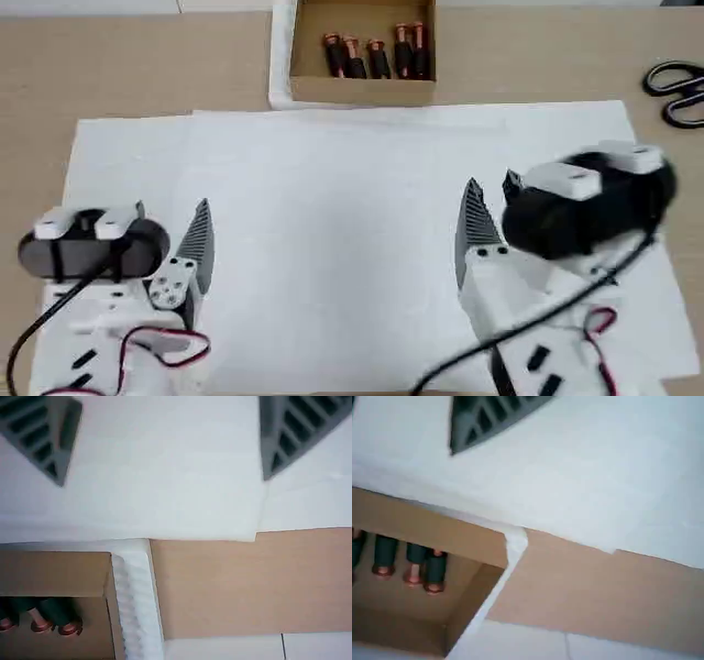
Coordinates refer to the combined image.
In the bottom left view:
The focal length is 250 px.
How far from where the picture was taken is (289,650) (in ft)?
0.844

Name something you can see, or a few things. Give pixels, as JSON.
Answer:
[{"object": "coppery bolt", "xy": [68, 628]}]

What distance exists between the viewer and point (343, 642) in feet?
0.842

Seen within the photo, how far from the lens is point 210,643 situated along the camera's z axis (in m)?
0.270

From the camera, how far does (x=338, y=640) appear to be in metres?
0.259

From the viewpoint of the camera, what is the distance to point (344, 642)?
0.257m
